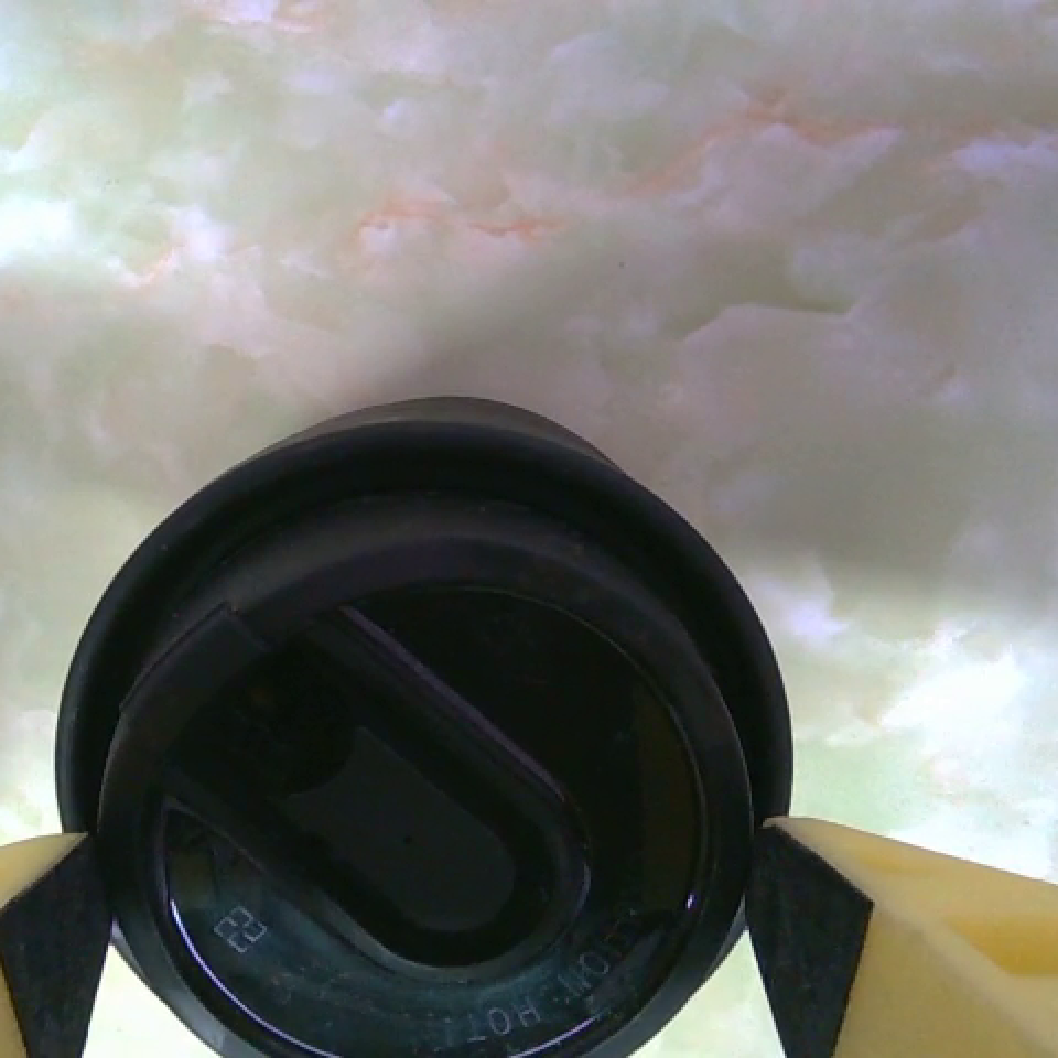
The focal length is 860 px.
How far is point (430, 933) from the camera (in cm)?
9.2
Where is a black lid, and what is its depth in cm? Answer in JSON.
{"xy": [428, 750], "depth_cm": 8.7}
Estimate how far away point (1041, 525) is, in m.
0.143
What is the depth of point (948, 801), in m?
0.154
